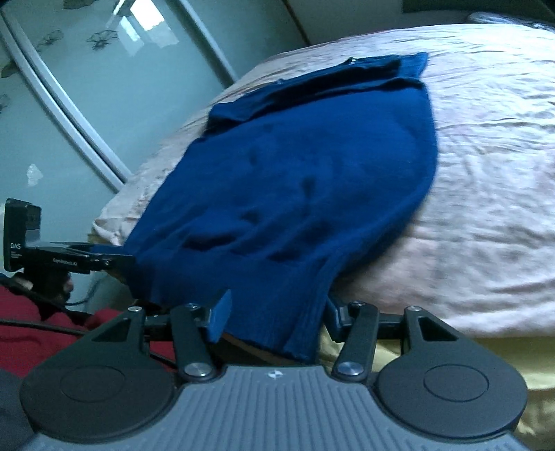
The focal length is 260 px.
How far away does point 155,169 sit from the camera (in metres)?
0.529

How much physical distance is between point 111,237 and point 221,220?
0.280 m

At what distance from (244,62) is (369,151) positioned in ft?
4.204

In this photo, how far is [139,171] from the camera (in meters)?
0.593

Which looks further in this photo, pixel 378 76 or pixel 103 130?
pixel 103 130

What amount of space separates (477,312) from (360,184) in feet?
0.427

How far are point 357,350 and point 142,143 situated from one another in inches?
42.97

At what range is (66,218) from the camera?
0.718 m

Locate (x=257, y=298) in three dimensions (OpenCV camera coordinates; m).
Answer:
(-0.012, 0.046, 0.173)

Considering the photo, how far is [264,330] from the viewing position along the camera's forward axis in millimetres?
144

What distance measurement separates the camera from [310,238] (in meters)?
0.188

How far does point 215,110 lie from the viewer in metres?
0.509

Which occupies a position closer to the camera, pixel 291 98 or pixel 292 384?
pixel 292 384

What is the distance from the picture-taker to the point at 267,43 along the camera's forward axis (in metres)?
1.256

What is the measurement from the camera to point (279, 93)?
41.0cm

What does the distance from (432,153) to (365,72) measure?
0.775ft

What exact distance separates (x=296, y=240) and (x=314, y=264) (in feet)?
0.095

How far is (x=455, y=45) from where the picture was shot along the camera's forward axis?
33.4 centimetres

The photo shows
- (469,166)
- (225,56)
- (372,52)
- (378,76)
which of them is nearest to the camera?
(469,166)

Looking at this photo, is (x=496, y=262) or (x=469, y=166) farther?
(x=469, y=166)

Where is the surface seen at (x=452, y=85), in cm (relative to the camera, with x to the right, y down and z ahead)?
(23.5, -19.3, 24.2)

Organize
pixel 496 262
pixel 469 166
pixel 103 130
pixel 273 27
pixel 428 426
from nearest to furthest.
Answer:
pixel 428 426, pixel 496 262, pixel 469 166, pixel 103 130, pixel 273 27

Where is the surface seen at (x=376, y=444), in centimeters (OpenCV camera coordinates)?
(1.8, 3.9, 3.3)
